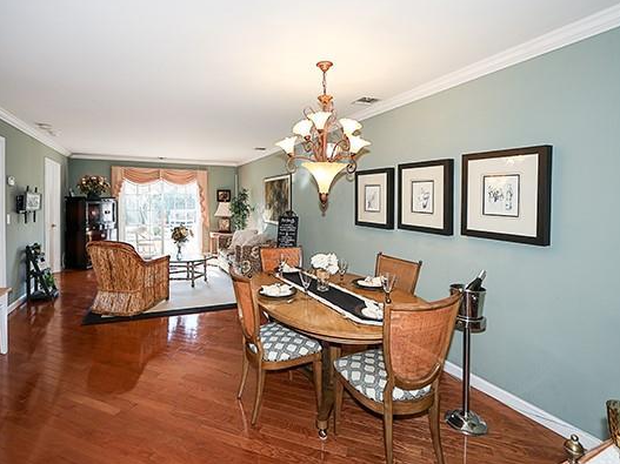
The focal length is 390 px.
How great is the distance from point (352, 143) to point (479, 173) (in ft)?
3.50

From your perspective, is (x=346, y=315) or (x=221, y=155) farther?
(x=221, y=155)

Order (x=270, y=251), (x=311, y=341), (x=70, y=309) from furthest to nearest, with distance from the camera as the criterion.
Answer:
(x=70, y=309) > (x=270, y=251) > (x=311, y=341)

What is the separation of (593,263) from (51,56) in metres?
3.97

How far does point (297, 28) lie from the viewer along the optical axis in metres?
2.41

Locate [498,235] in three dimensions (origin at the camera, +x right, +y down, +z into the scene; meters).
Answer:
(1.40, 0.03, 2.95)

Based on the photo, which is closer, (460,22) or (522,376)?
(460,22)

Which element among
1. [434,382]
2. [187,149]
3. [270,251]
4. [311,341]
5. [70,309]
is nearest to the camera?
[434,382]

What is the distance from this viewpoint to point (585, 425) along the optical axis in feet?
8.02

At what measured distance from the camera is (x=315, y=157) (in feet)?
9.51

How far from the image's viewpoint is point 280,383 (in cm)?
320

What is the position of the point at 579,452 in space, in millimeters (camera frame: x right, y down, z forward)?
(698, 574, 1036)

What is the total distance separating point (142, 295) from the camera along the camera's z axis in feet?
16.2

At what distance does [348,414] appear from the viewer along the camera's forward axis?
2754 mm

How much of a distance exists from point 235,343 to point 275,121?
289 cm

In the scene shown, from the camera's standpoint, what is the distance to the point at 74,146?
7.33 metres

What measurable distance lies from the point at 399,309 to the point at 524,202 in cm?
147

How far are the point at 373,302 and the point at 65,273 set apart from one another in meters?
7.33

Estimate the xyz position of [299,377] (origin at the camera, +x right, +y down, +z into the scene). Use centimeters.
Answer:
(-9, 125, 332)

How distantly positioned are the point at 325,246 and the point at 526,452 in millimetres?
3654

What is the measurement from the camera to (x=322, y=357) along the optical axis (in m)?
2.68

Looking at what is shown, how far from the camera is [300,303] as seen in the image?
263 centimetres

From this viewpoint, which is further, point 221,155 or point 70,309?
point 221,155
